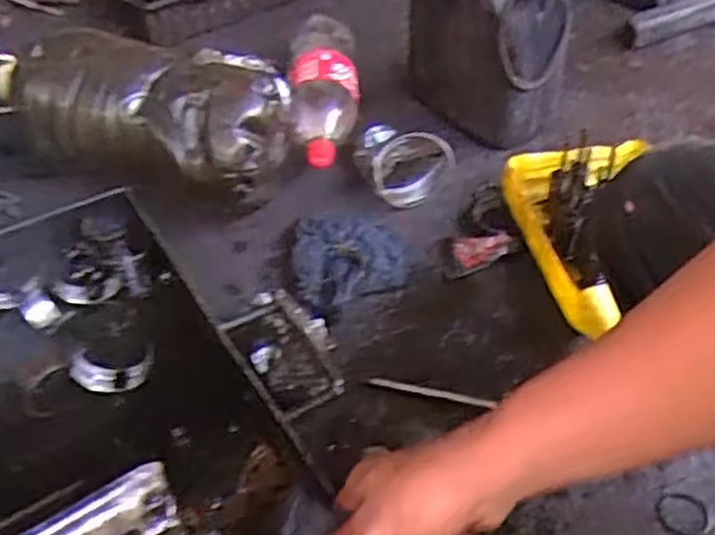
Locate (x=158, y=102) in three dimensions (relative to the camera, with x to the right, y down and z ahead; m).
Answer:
(-0.212, -0.177, 0.833)

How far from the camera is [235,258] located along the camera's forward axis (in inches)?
34.48

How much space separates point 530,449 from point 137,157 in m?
0.618

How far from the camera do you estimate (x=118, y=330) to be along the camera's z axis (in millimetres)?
785

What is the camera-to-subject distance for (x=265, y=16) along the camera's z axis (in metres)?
1.225

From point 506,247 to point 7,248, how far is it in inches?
21.37

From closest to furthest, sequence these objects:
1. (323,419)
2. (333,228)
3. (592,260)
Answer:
(323,419) → (592,260) → (333,228)

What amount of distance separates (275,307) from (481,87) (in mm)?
554

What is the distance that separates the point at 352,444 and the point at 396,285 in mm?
200

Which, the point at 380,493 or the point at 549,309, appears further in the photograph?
the point at 549,309

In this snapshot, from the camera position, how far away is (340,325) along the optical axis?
803mm

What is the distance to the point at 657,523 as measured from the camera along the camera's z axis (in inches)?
25.30

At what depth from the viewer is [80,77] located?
807mm

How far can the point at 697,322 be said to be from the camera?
1.153 feet

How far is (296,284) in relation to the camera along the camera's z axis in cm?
81.4

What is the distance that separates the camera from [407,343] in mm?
798

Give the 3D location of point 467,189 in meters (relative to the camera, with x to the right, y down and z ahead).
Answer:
(0.137, -0.097, 0.974)

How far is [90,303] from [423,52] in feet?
1.824

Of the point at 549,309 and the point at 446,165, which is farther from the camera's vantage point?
the point at 446,165

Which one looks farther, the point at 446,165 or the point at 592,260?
the point at 446,165

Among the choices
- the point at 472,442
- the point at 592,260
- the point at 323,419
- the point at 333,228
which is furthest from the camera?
the point at 333,228

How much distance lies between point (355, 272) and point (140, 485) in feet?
1.479

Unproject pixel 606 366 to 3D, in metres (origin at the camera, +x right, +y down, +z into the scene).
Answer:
(0.118, 0.047, 0.372)
